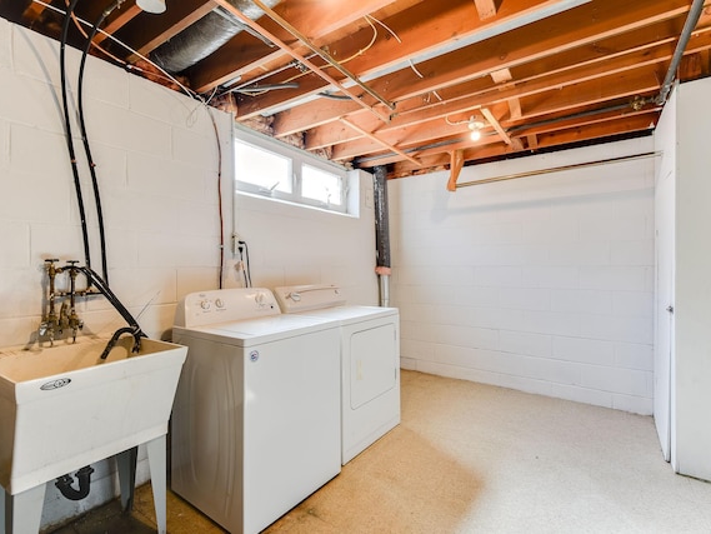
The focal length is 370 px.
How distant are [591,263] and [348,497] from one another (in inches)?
99.5

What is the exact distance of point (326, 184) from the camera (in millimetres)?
3487

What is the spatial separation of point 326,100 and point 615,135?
2.25 meters

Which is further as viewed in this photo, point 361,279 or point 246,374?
point 361,279

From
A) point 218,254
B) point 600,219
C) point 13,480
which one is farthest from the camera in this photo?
point 600,219

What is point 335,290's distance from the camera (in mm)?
2822

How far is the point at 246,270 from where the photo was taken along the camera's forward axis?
7.93 ft

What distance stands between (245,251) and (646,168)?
2.97 metres

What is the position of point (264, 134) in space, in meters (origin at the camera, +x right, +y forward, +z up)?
(-0.68, 2.71, 0.98)

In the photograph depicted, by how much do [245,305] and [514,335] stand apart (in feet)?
7.92

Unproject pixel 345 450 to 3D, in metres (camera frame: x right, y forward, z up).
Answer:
(-0.06, 2.09, -1.05)

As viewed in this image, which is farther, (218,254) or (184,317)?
(218,254)

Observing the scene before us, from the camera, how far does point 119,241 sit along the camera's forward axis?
69.8 inches

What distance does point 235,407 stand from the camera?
154 centimetres

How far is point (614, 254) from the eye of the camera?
2.87 m

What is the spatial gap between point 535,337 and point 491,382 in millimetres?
588

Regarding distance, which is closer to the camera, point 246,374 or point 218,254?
point 246,374

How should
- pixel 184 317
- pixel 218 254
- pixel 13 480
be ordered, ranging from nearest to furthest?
pixel 13 480 → pixel 184 317 → pixel 218 254

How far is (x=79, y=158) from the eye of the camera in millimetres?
1640

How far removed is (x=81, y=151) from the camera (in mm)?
1650

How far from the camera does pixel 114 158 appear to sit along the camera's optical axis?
1761mm

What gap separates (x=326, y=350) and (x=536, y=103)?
216 cm

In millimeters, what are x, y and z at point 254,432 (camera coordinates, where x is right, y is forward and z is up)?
(-430, 1547, -699)
